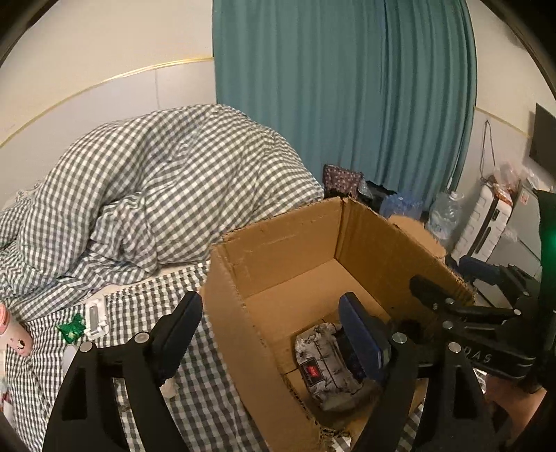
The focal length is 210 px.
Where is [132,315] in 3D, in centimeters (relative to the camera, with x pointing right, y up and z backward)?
(-27.6, -15.6, -34.8)

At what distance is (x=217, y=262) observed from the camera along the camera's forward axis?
0.26 metres

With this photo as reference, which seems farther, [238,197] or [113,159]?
[238,197]

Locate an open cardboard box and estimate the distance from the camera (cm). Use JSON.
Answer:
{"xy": [264, 257], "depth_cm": 34.2}

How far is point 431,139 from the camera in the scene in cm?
132.0

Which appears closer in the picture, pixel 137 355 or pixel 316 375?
pixel 137 355

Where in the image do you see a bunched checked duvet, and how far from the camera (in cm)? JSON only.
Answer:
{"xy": [167, 195], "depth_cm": 36.7}

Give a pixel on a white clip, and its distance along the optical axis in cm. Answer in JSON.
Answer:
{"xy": [95, 318], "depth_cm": 31.4}

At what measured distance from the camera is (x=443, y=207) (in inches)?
46.69

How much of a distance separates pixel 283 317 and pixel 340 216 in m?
0.20

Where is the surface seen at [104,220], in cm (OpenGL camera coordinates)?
(-32.1, 3.3, -32.5)

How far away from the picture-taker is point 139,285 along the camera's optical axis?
40.1cm

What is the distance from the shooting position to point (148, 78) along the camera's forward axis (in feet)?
2.50

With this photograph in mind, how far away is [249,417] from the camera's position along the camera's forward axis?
0.697 feet

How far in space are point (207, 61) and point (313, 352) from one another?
134.1 cm

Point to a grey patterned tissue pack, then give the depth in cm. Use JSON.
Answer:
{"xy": [327, 362], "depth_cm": 24.3}

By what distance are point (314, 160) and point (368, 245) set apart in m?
1.56

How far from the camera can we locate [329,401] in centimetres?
20.6

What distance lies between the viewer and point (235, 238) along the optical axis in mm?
297

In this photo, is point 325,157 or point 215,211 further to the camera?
point 325,157

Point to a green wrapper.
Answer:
[71,330]

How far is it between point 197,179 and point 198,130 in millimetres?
146
